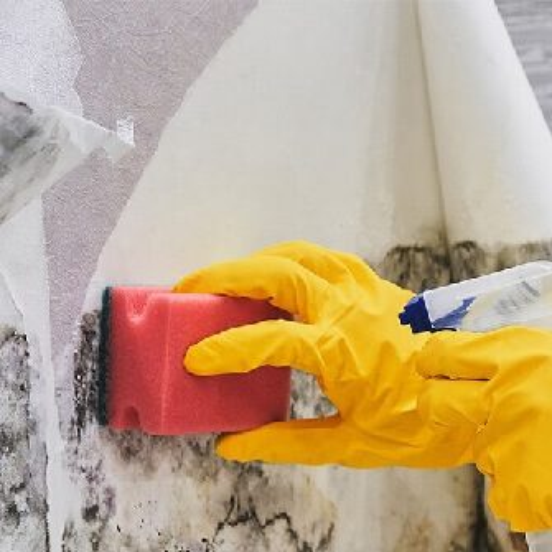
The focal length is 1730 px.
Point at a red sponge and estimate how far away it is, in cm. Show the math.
Position in the image: (163, 373)
Opposite edges: (102, 332), (287, 409)
Size in the image = √((287 − 102)² + (409 − 332)²) = 200 px
Actual size ≈ 10.5 cm
Depth = focal length × actual size / size in the image = 1730 × 10.5 / 200 = 90.8 cm
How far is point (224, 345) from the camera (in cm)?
90.0
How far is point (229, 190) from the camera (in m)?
0.99
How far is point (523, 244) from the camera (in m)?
1.06
